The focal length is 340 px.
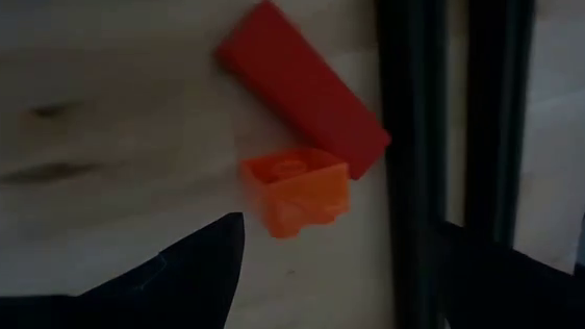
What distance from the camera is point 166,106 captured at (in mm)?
119

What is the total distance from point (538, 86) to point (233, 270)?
190mm

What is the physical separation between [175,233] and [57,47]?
73 millimetres

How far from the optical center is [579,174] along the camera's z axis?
8.85 inches

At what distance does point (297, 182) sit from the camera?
114mm

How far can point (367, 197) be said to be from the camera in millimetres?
164

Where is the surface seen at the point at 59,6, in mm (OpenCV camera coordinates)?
(-68, -46, 102)

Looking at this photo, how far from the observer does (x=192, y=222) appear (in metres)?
0.133

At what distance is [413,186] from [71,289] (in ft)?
0.484

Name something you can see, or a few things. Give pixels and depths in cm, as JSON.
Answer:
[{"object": "red bar block", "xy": [301, 89], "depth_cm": 12.2}, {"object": "small orange block", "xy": [296, 192], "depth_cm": 11.4}]

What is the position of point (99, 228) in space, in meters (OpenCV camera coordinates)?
(-0.068, 0.023, 0.121)

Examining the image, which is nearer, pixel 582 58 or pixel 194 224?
pixel 194 224

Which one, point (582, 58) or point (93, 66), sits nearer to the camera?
point (93, 66)

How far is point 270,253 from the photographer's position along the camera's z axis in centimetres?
15.1

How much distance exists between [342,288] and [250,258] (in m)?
0.056

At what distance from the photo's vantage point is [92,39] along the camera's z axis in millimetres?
107

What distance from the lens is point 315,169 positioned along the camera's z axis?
117 millimetres

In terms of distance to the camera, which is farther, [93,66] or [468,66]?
[468,66]
